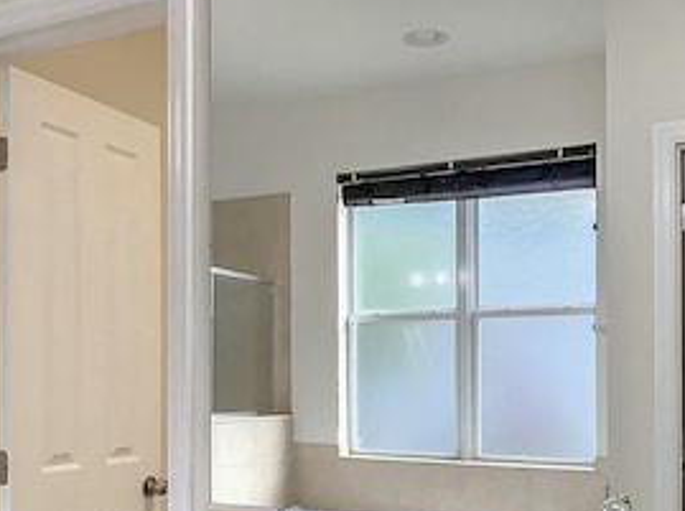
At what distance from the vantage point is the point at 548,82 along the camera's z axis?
158 cm

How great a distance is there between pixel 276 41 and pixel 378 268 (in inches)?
18.5

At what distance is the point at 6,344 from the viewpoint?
215 centimetres

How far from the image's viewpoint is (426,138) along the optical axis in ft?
5.49

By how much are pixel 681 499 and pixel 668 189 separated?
493 mm

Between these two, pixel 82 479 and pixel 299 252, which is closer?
pixel 299 252

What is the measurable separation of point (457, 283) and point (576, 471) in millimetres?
385

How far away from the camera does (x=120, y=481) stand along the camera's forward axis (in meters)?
2.47

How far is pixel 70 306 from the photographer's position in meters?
2.35

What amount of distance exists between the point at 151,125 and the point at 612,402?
175 centimetres

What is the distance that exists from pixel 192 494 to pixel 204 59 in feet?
2.80

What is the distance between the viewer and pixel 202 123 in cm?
181

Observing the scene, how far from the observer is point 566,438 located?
1.48 meters

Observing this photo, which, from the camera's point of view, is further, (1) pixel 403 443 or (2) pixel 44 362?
(2) pixel 44 362

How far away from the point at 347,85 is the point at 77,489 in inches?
51.2

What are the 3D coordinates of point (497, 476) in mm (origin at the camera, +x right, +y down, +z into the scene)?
(264, 379, 1516)

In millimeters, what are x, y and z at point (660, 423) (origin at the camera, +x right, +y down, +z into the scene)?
(508, 271, 1441)

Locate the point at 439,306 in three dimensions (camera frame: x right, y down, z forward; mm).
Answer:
(172, 95, 1627)

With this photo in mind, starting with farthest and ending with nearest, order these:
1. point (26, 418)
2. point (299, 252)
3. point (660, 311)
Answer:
point (26, 418) → point (299, 252) → point (660, 311)

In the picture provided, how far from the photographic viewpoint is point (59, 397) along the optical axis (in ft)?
7.48

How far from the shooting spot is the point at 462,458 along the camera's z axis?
1551 mm

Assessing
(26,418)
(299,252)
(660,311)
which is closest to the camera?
(660,311)

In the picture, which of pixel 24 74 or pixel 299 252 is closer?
pixel 299 252
